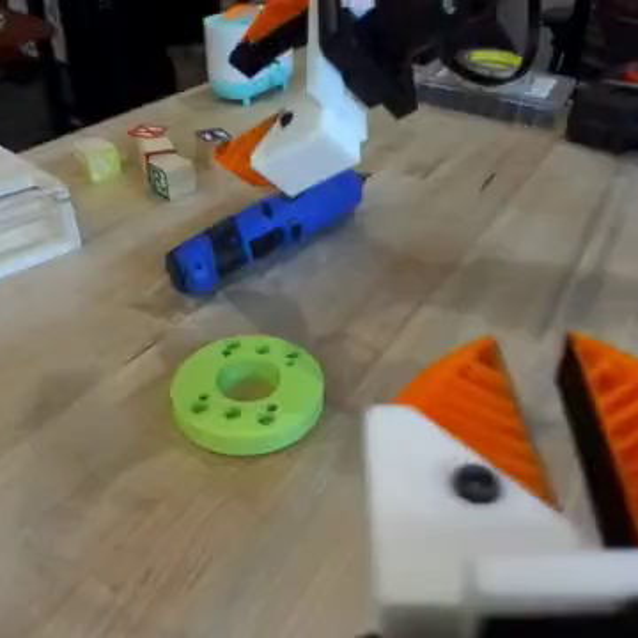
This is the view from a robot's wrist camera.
Q1. Quick check: width of the green disc? A rough figure will do.
A1. 9cm

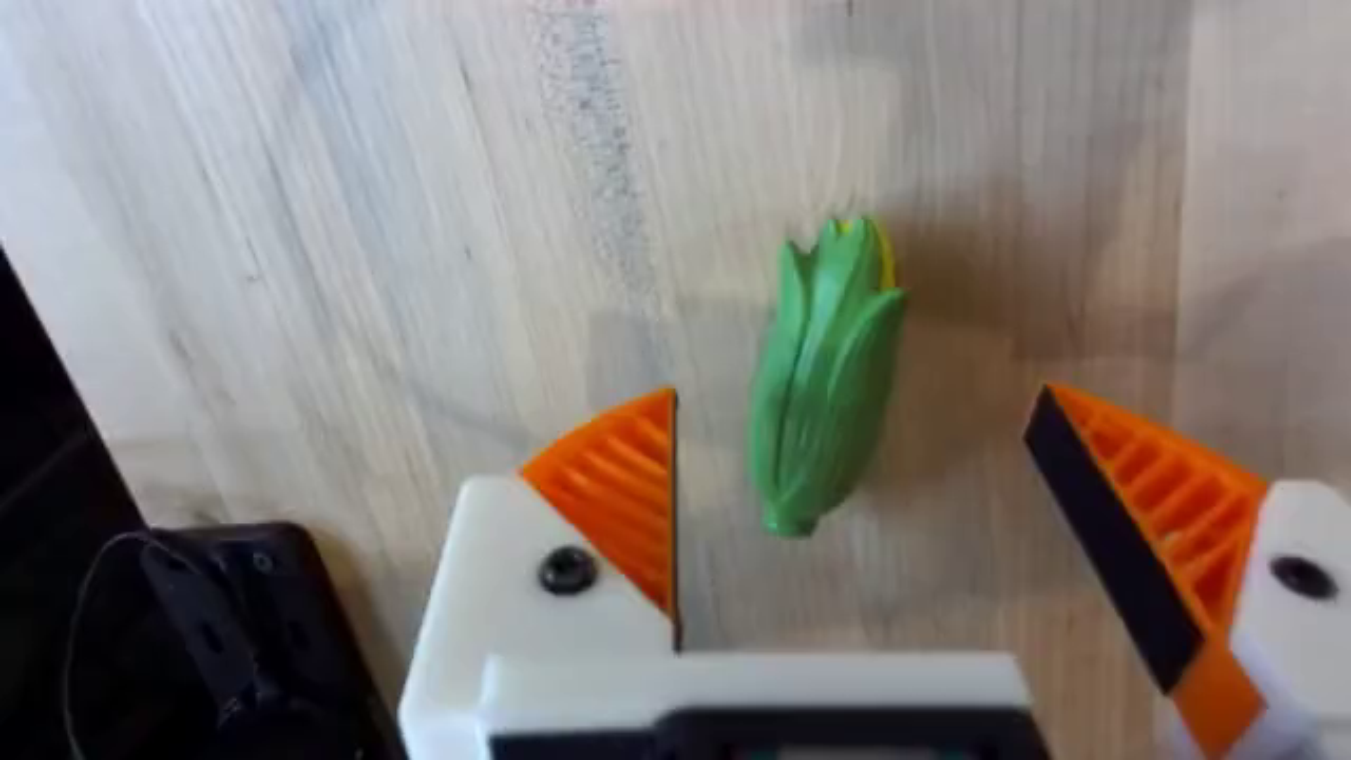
Q2. Quick check: width of the green vegetable? A rough figure will do.
A2. 3cm

